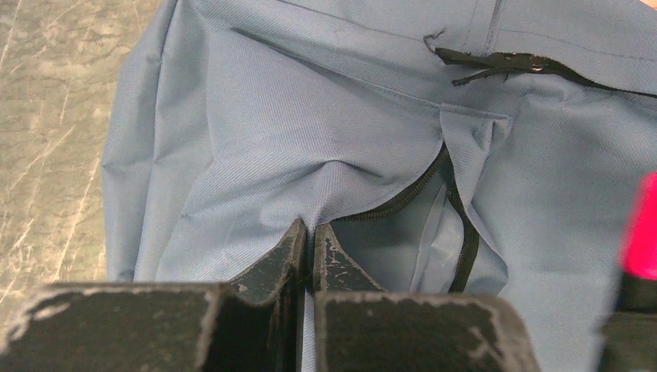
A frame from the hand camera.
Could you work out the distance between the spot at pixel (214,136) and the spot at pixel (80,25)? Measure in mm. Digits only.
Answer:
253
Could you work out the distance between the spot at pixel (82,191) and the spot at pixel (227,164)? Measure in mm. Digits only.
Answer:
246
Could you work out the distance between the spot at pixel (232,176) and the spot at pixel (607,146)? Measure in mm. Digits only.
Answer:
191
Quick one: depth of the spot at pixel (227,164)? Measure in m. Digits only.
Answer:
0.166
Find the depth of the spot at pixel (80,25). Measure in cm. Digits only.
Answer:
31.5
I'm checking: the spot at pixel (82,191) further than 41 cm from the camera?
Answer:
nope
